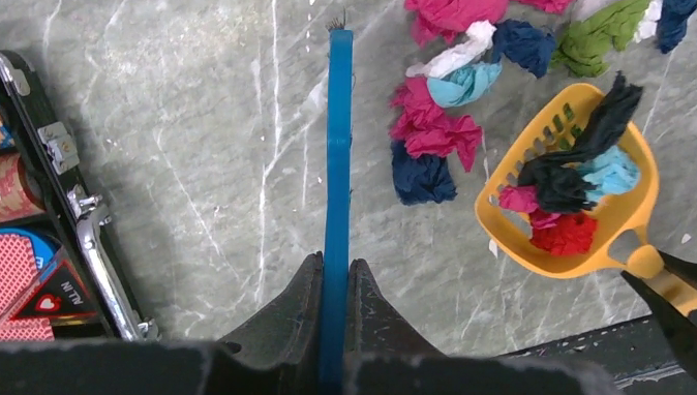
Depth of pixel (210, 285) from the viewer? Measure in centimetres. 34.7 centimetres
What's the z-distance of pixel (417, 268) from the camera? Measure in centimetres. 36.1 centimetres
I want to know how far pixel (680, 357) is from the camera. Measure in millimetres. 240 millimetres
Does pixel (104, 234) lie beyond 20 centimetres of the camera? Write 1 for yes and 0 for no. 1
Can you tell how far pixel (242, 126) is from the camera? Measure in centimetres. 31.0 centimetres
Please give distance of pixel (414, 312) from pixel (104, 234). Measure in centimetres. 24.4 centimetres
